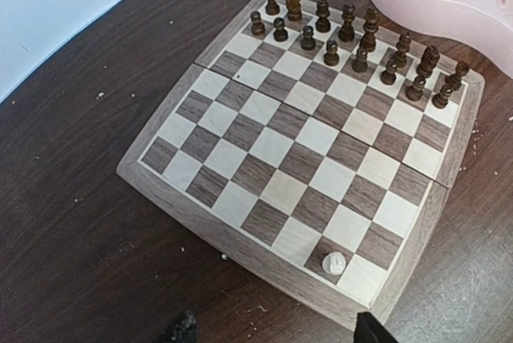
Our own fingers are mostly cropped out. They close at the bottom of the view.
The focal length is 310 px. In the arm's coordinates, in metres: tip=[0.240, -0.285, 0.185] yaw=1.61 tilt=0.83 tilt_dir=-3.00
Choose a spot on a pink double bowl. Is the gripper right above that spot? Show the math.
Pink double bowl: at (502, 18)
Going straight down, the gripper lands at: (299, 304)
Offset right in the image ≈ 0.256 m
Offset up in the image ≈ 0.279 m
Image right, in the arm's axes = (cos(yaw), sin(yaw)) = (cos(1.61), sin(1.61)) = (-0.039, 0.999)
Image up, in the arm's axes = (-sin(yaw), cos(yaw)) = (-0.999, -0.039)
Move = offset right × image right + offset up × image up = 0.256 × (-0.039, 0.999) + 0.279 × (-0.999, -0.039) = (-0.289, 0.245) m
New position = tip + move = (0.240, -0.285) + (-0.289, 0.245) = (-0.049, -0.040) m
Distance to move = √((-0.289)² + 0.245²) = 0.379 m
Lined up (within 0.02 m)? 0.379 ≥ 0.02, so no
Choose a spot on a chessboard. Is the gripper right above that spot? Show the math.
Chessboard: at (292, 159)
Going straight down, the gripper lands at: (299, 304)
Offset right in the image ≈ -0.002 m
Offset up in the image ≈ 0.123 m
Image right, in the arm's axes = (cos(yaw), sin(yaw)) = (cos(1.61), sin(1.61)) = (-0.039, 0.999)
Image up, in the arm's axes = (-sin(yaw), cos(yaw)) = (-0.999, -0.039)
Move = offset right × image right + offset up × image up = -0.002 × (-0.039, 0.999) + 0.123 × (-0.999, -0.039) = (-0.123, -0.007) m
New position = tip + move = (0.240, -0.285) + (-0.123, -0.007) = (0.117, -0.292) m
Distance to move = √((-0.123)² + (-0.007)²) = 0.123 m
Lined up (within 0.02 m)? 0.123 ≥ 0.02, so no
